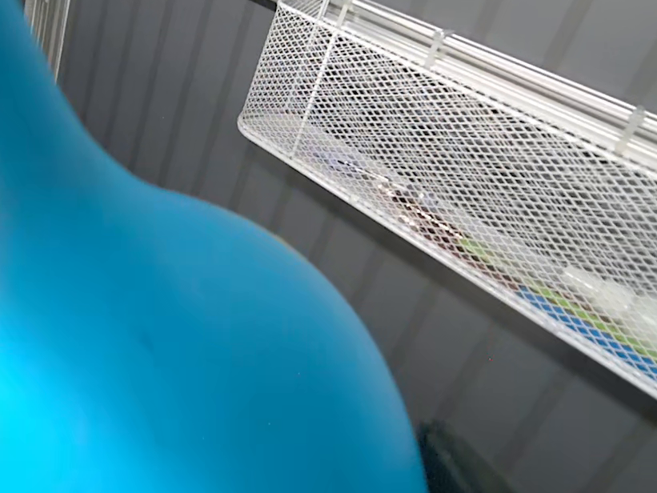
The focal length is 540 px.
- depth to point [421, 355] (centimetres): 57.7
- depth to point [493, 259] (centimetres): 40.3
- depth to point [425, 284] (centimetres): 55.3
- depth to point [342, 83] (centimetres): 39.5
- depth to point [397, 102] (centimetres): 39.5
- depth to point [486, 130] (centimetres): 39.5
